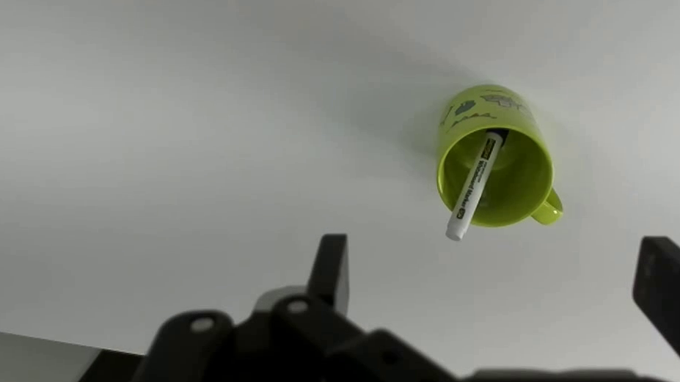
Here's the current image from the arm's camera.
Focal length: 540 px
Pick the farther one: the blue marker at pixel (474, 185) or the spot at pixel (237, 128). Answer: The spot at pixel (237, 128)
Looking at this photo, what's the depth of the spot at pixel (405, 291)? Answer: Roughly 0.565 m
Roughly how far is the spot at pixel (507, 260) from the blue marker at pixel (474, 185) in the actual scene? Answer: Roughly 0.164 m
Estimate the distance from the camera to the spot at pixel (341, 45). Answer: Roughly 0.452 m
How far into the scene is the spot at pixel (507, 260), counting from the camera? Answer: Roughly 0.526 m
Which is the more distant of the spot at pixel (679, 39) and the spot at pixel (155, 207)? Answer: The spot at pixel (155, 207)
